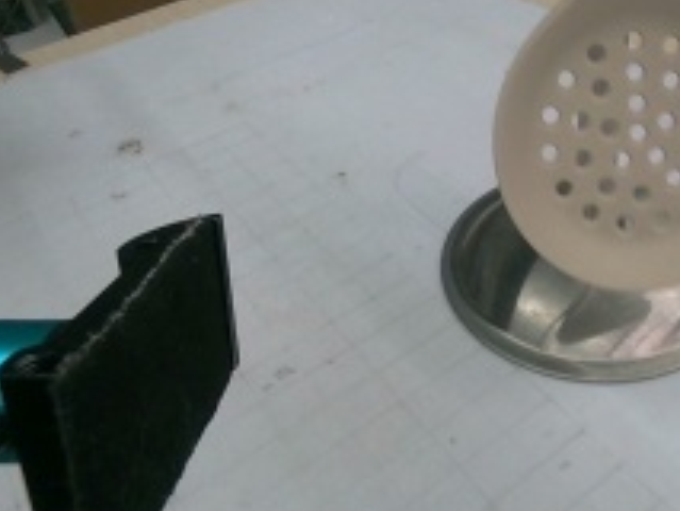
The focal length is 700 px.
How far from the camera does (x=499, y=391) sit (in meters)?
0.287

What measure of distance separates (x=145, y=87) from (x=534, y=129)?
38.9cm

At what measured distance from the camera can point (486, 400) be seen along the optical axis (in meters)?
0.285

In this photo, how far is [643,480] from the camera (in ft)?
0.806

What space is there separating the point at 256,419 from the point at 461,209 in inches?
6.19

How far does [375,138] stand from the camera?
1.456 feet

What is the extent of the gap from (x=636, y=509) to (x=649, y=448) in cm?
2.6

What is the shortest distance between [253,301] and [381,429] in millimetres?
102

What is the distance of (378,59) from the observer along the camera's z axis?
0.525 metres

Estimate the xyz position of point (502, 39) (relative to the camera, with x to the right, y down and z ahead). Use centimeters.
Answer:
(12.6, -16.7, 51.7)

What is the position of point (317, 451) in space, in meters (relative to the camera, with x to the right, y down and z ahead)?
(-0.008, 0.078, 0.284)

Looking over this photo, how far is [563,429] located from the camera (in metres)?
0.268

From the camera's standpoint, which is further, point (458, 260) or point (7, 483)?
point (458, 260)

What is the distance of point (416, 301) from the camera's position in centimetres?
33.3

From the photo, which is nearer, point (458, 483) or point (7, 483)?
point (458, 483)

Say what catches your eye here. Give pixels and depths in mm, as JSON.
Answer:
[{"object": "cream-coloured perforated plastic skimmer spoon", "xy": [643, 145], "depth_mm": 230}]

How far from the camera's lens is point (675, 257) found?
0.243m

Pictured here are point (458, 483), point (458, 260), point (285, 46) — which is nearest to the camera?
point (458, 483)
